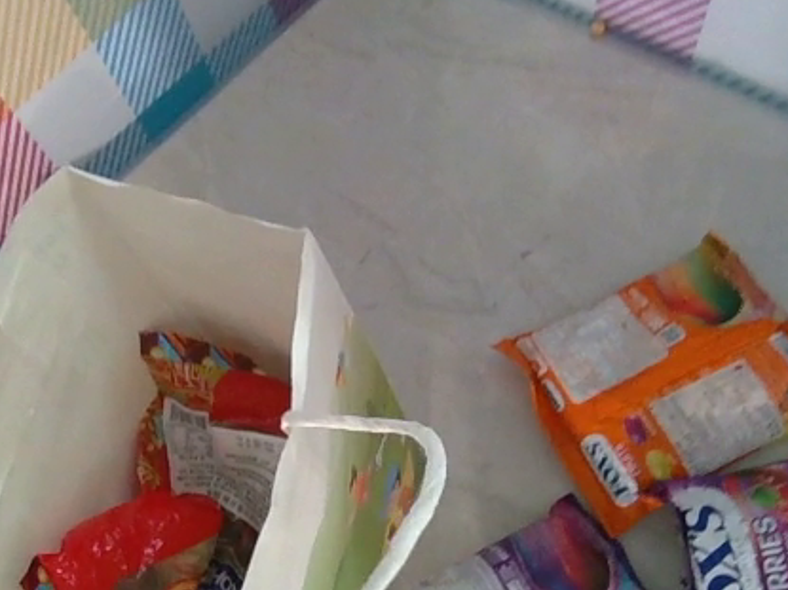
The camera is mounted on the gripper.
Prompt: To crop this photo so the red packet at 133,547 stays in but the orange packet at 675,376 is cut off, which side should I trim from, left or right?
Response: Right

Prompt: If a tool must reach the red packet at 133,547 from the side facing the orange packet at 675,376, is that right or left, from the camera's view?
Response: Right

